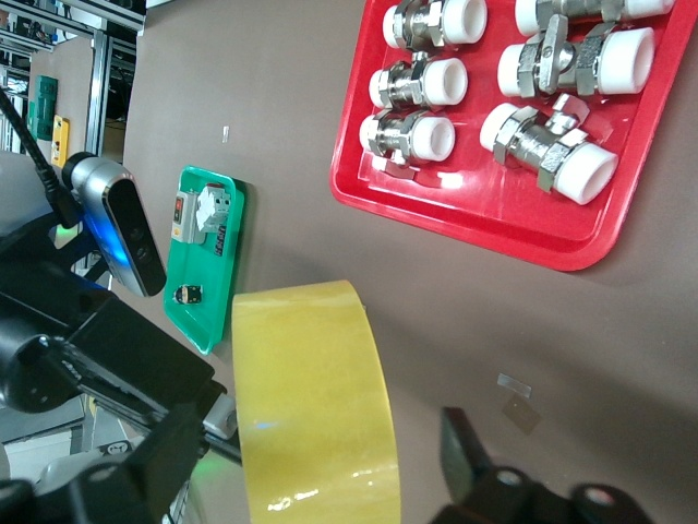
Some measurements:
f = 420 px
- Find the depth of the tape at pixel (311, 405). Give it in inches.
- around 6.7 in
